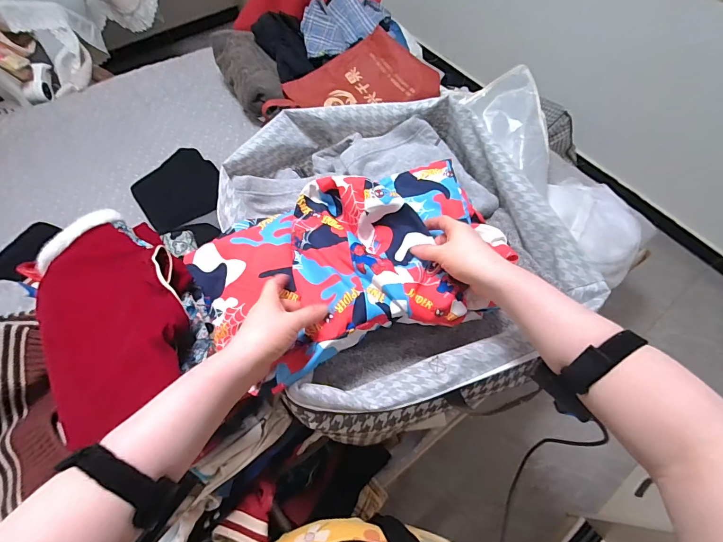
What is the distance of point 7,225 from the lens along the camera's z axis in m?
1.173

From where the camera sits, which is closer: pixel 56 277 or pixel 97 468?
pixel 97 468

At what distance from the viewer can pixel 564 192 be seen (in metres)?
1.109

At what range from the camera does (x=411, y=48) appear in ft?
4.717

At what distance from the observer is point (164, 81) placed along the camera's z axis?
148.6cm

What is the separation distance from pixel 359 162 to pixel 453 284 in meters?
0.296

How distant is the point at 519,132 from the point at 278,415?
0.926m

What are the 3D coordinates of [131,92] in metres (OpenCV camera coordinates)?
(-0.891, -0.691, 1.462)

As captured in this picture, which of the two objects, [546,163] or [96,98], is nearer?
[546,163]

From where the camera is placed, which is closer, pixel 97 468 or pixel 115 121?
pixel 97 468

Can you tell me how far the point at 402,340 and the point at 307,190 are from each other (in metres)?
0.258

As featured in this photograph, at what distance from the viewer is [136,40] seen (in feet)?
6.903

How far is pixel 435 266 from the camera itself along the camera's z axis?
493mm

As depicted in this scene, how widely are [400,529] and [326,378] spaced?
199 mm

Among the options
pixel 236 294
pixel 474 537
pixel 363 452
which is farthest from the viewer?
pixel 474 537

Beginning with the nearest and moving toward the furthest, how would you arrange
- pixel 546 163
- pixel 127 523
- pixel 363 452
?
pixel 127 523
pixel 363 452
pixel 546 163

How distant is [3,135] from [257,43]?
0.963 meters

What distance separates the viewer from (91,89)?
1.509 m

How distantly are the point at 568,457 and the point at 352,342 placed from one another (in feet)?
4.400

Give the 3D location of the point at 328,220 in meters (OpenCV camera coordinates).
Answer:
(-0.046, -0.071, 0.527)

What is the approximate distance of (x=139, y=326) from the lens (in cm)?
51.6

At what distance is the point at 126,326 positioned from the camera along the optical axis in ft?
1.736

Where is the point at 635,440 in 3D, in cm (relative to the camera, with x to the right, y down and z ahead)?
(22.7, 14.0, 31.2)
